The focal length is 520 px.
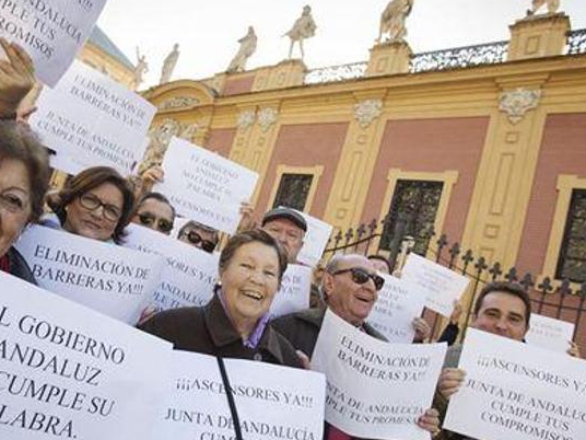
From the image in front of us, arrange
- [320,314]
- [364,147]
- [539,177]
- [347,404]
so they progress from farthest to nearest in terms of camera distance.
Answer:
[364,147], [539,177], [320,314], [347,404]

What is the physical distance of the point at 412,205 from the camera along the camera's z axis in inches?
552

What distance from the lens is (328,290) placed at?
330 cm

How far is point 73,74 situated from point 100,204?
4.48ft

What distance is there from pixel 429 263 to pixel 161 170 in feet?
8.86

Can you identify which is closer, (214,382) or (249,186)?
(214,382)

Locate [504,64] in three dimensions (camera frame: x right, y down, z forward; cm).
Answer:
(509, -377, 1333)

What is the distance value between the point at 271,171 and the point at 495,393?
49.7 feet

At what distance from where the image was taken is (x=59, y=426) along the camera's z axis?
1.35 metres

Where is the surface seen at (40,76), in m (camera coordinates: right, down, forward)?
(-1.36, -0.78, 2.70)

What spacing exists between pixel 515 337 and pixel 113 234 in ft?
7.59

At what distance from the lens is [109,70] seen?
125ft

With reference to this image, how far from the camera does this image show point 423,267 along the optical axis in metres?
5.16

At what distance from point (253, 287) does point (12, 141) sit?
1.15 metres

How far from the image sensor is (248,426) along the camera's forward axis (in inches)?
73.7

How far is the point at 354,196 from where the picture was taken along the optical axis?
49.3ft

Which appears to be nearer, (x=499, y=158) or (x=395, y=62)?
(x=499, y=158)

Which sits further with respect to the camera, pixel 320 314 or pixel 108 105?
pixel 108 105

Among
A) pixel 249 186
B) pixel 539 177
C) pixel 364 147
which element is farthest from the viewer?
pixel 364 147

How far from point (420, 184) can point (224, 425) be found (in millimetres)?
12937

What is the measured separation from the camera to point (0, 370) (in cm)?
129

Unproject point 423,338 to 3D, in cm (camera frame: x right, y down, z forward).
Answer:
(113, 104, 463)

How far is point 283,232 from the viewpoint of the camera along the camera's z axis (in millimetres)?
4036
